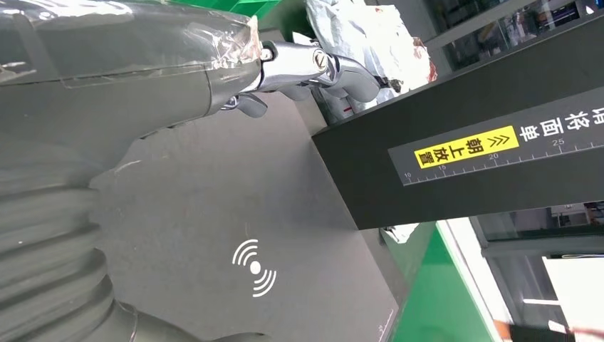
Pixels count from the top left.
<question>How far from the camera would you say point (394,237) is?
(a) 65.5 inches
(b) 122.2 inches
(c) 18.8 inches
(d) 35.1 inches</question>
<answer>c</answer>
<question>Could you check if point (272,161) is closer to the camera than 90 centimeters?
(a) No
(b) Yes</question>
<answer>b</answer>
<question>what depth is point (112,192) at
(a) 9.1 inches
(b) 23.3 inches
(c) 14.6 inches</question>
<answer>a</answer>
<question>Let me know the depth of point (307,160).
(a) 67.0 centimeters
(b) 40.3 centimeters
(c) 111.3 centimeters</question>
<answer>b</answer>
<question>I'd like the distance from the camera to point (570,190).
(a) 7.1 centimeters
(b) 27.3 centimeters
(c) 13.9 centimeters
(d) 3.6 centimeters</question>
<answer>b</answer>
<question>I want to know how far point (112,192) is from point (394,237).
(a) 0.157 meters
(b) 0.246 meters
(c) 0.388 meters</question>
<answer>c</answer>
